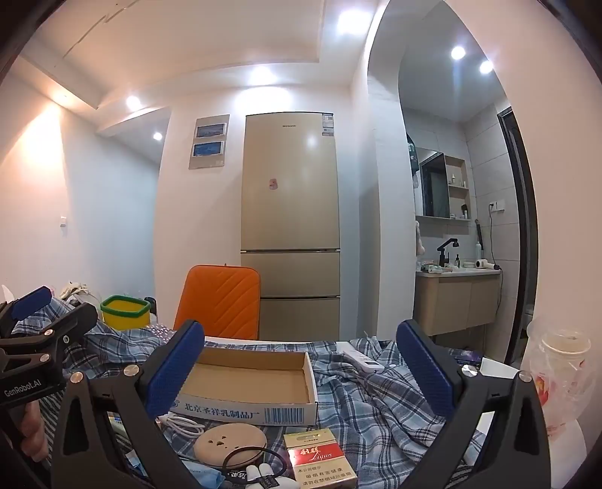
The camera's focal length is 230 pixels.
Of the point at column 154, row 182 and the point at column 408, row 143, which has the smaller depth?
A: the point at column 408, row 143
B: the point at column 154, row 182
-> A: the point at column 408, row 143
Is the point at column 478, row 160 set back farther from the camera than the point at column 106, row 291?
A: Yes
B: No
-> B: No
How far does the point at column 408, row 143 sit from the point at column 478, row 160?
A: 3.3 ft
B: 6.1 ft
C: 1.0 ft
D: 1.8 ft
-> A: 3.3 ft
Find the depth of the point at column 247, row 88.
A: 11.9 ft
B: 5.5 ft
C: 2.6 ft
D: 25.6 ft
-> B: 5.5 ft
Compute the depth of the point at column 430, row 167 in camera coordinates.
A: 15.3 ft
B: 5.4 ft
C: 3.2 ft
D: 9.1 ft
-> B: 5.4 ft
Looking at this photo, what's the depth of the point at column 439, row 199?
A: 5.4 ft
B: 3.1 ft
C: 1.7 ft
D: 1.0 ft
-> A: 5.4 ft
